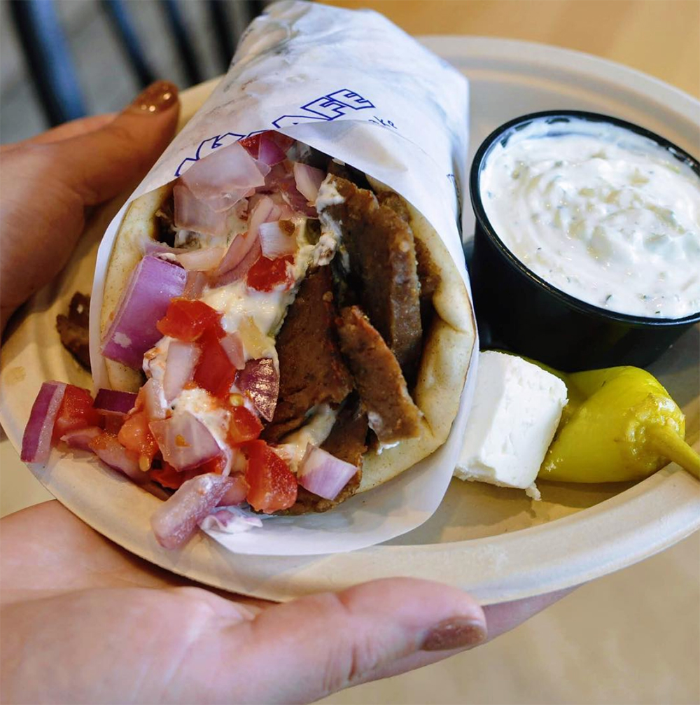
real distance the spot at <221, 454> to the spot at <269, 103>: 9.9 cm
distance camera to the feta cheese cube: 28.7 cm
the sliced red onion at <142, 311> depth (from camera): 26.9 cm
